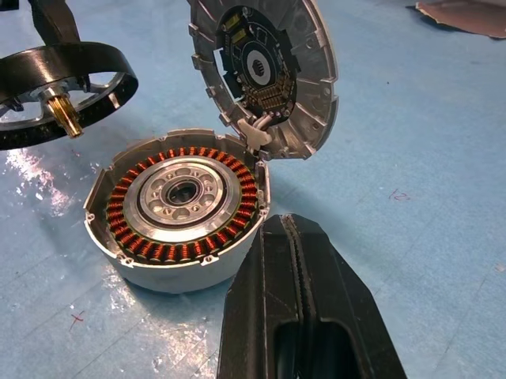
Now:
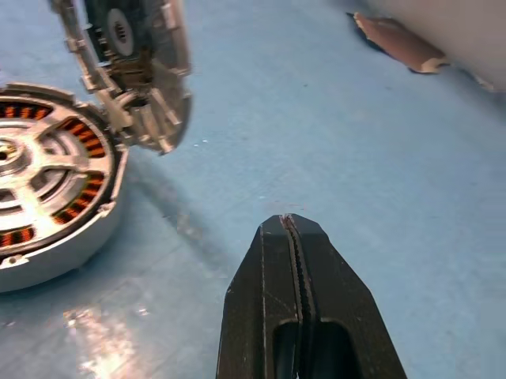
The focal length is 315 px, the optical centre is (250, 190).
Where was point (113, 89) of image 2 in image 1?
[249, 117]
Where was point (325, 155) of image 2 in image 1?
[430, 140]
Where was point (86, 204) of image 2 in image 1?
[246, 212]
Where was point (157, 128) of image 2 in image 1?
[300, 136]
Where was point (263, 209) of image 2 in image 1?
[387, 198]
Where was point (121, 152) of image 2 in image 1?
[263, 167]
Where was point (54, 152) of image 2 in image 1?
[211, 176]
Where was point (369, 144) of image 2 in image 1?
[473, 120]
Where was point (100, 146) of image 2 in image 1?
[242, 166]
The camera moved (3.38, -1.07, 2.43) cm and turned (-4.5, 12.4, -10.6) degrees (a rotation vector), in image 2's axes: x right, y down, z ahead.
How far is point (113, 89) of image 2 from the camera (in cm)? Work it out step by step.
Match in image 1: (249, 117)
Lens distortion: small
Corrected for the turn = (249, 117) rotated by (4.5, -12.4, 10.6) degrees = (196, 83)
Shift in x = 196 - 113 = 83 px
Pixels from centre = 196 - 250 = -54 px
Depth = (focal length * move right - pixels from centre * move ahead) / shift = (315 * 3.38 - (-54) * 2.43) / 83 = (1064.7 - (-131.22)) / 83 = 1195.92 / 83 = 14.4 cm
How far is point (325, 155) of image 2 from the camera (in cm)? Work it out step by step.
Match in image 1: (430, 140)
Lens distortion: small
Corrected for the turn = (430, 140) rotated by (4.5, -12.4, 10.6) degrees = (358, 146)
Shift in x = 358 - 325 = 33 px
Pixels from centre = 358 - 250 = 108 px
Depth = (focal length * move right - pixels from centre * move ahead) / shift = (315 * 3.38 - 108 * 2.43) / 33 = (1064.7 - 262.44) / 33 = 802.26 / 33 = 24.3 cm
